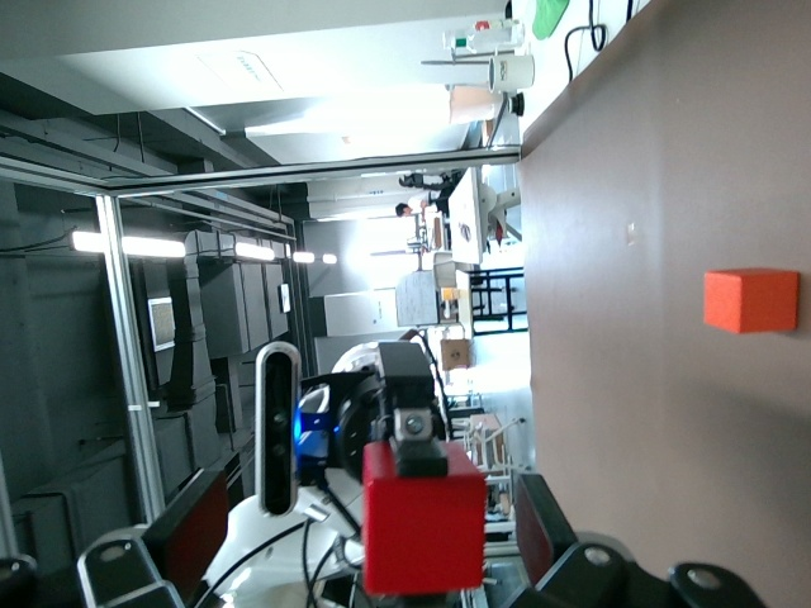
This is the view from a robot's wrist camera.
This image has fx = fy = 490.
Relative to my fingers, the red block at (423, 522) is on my right.
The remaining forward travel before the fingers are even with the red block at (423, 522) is 0.033 m.
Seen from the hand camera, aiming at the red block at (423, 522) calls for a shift down.
